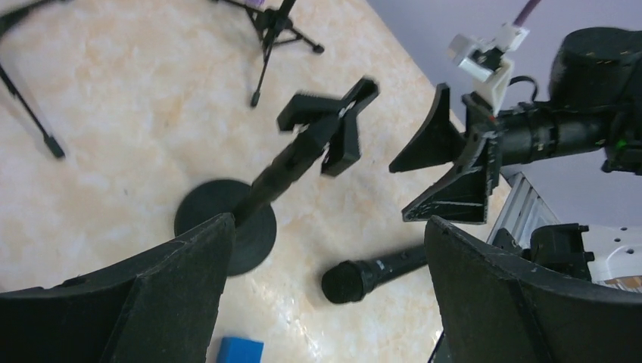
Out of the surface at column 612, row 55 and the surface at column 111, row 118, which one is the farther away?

the surface at column 111, row 118

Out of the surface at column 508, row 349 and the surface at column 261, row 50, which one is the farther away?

the surface at column 261, row 50

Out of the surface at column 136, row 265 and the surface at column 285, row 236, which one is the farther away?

the surface at column 285, row 236

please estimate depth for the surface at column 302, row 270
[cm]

39.1 cm

